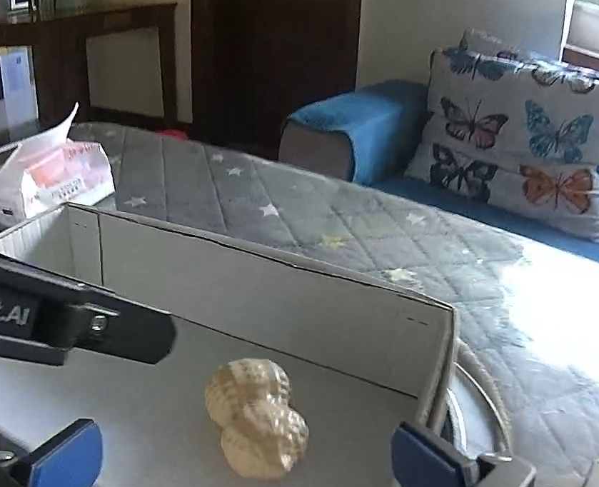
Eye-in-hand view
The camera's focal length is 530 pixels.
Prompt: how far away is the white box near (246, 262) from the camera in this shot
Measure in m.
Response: About 0.327 m from the camera.

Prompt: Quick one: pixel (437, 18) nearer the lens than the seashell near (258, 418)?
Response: No.

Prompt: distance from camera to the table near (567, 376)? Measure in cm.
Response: It's 33.8 cm away.

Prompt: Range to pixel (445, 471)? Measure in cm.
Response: Close to 9.8 cm.

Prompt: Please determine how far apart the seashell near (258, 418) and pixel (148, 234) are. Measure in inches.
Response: My estimate is 6.3 in.

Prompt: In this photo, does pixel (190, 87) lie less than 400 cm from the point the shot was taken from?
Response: Yes.

